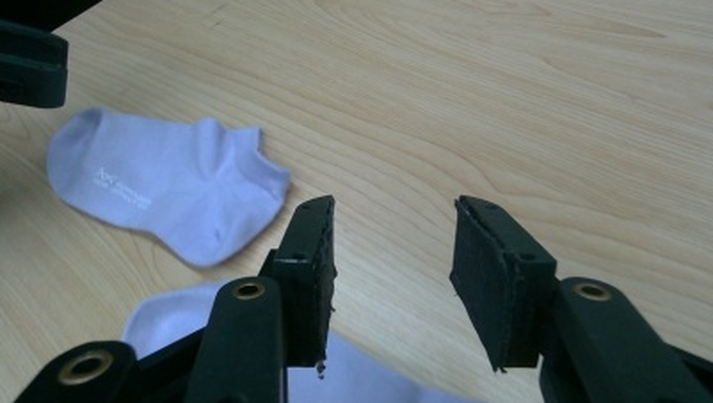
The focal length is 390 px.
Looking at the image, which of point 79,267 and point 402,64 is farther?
point 402,64

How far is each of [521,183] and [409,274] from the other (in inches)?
2.99

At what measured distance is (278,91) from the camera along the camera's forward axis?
0.273m

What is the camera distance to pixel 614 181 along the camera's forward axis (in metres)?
0.188

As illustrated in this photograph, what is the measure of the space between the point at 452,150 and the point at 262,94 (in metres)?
0.141

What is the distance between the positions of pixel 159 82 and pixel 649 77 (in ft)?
1.109

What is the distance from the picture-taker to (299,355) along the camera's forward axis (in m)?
0.077

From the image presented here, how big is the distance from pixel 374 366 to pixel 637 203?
0.473 ft

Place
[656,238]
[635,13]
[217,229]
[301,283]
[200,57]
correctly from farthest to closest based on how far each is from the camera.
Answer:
1. [200,57]
2. [635,13]
3. [217,229]
4. [656,238]
5. [301,283]

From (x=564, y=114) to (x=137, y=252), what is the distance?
0.252 m

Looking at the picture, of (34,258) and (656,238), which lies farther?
(34,258)

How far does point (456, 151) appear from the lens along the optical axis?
8.51 inches

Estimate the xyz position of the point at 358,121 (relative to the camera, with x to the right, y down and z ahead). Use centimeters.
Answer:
(0.1, -5.0, 24.3)

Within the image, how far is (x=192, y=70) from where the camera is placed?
30.7cm

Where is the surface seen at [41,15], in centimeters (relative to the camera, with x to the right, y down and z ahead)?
(-34.5, -20.5, 42.7)

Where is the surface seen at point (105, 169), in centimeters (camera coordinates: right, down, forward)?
(-15.6, -2.0, 24.1)

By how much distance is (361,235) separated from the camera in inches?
7.72

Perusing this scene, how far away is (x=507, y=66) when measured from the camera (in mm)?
248

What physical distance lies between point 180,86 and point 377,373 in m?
0.257

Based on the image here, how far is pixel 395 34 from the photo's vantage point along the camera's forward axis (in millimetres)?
289

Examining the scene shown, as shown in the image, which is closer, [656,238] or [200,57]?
[656,238]

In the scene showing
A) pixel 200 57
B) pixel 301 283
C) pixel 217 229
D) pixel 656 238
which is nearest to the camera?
pixel 301 283

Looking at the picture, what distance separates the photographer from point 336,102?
0.256 metres
